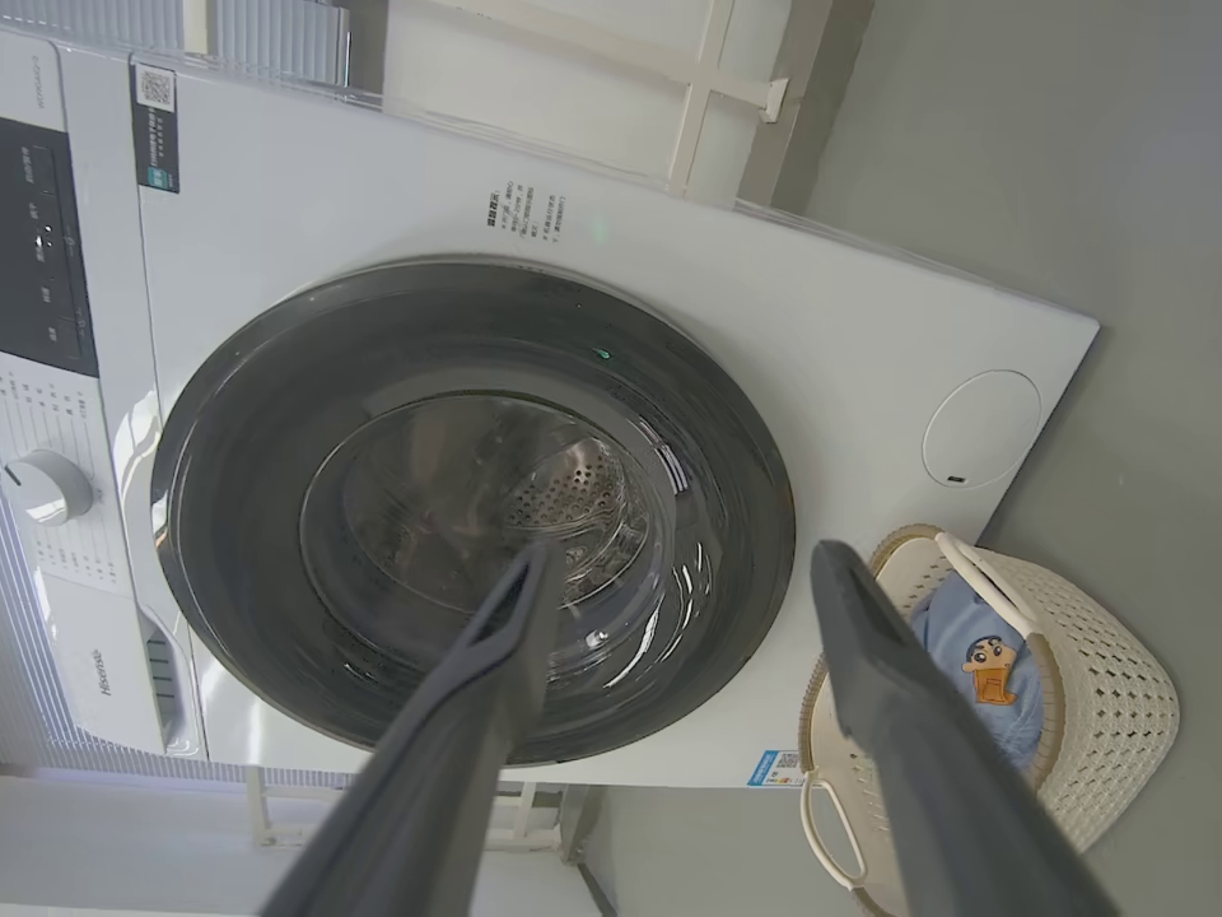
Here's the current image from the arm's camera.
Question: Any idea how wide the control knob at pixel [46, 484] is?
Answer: 5.4 centimetres

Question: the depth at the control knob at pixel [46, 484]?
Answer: 41.9 centimetres

